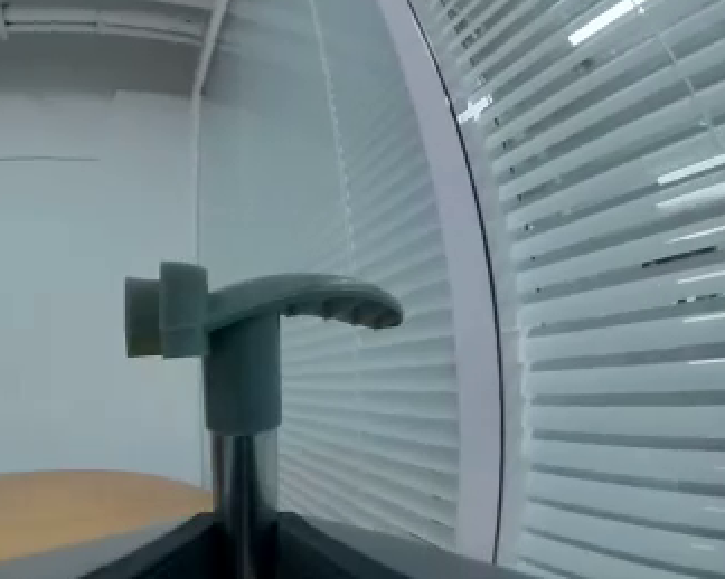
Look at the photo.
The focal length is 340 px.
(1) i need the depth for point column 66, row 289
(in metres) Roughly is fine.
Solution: 0.98 metres
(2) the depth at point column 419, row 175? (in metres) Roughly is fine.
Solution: 0.30 metres
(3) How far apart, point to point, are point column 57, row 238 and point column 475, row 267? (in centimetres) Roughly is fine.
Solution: 150 centimetres
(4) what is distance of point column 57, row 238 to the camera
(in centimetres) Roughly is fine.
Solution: 101 centimetres
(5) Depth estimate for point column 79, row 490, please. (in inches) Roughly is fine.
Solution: 23 inches
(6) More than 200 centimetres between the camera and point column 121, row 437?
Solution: No
